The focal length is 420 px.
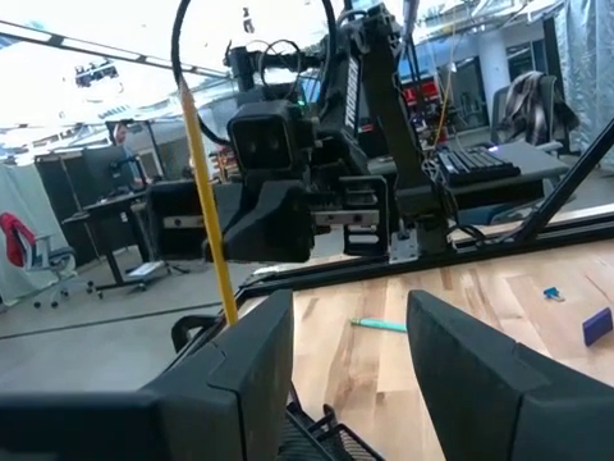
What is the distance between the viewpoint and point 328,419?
0.381 meters

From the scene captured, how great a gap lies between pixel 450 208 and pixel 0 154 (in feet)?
16.091

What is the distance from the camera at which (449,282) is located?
2.006ft

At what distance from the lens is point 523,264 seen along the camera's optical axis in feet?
1.960

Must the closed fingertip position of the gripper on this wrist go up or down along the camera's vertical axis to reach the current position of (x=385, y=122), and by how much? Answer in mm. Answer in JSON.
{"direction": "up", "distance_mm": 178}

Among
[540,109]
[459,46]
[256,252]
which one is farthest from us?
[459,46]

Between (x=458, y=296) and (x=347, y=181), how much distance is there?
0.336m

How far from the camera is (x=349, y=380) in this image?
0.447 m

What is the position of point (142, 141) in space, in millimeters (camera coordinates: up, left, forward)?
(874, 1614, 4095)

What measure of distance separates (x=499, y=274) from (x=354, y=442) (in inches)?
14.00

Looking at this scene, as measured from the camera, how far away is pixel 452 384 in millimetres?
78

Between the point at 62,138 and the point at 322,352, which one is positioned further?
the point at 62,138

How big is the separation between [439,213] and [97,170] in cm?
409.8

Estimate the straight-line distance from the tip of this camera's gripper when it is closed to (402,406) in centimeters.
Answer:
31.9

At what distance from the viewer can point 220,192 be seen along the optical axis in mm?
296

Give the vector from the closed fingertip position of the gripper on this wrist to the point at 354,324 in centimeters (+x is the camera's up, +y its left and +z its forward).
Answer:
(-10.8, -5.4, 45.4)

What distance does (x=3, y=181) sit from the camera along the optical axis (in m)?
3.888

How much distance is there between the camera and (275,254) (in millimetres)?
276

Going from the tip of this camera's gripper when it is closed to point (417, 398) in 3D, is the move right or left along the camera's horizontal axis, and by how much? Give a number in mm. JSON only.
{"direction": "right", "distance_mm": 93}

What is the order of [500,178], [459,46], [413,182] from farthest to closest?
[459,46]
[500,178]
[413,182]

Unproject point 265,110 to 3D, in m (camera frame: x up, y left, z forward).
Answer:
(0.086, 0.030, 0.298)

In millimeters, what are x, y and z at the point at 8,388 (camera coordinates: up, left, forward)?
(-970, 1831, 2535)

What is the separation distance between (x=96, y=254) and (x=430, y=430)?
4.348m

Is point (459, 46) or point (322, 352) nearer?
point (322, 352)

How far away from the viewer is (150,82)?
15.051 feet

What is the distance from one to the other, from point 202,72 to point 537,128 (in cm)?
323.0

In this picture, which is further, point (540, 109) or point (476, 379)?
point (540, 109)
